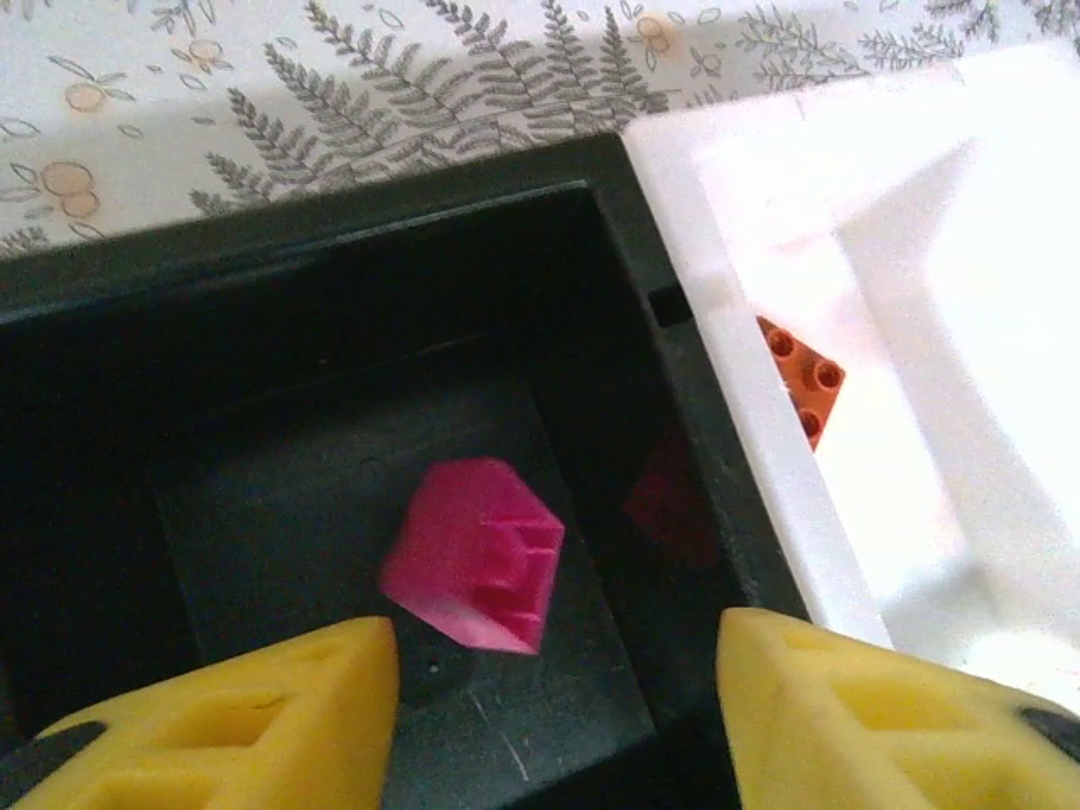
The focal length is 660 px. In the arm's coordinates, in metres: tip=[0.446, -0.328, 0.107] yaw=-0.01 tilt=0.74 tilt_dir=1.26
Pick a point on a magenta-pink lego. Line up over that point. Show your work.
Magenta-pink lego: pixel (469, 564)
Spot straight below the gripper: (508, 627)
Gap right in the picture ≈ -0.007 m
Gap up in the picture ≈ 0.012 m
Picture right, in the arm's axes = (cos(yaw), sin(yaw)) = (cos(-0.01), sin(-0.01)) = (1.000, -0.010)
Picture up, in the arm's axes = (-sin(yaw), cos(yaw)) = (0.010, 1.000)
Move = gap right × picture right + gap up × picture up = -0.007 × (1.000, -0.010) + 0.012 × (0.010, 1.000) = (-0.007, 0.012) m
Target = tip + move = (0.446, -0.328) + (-0.007, 0.012) = (0.439, -0.316) m
Distance to move = √((-0.007)² + 0.012²) = 0.014 m
Lined up before moving (within 0.02 m)? 0.014 < 0.02, so yes
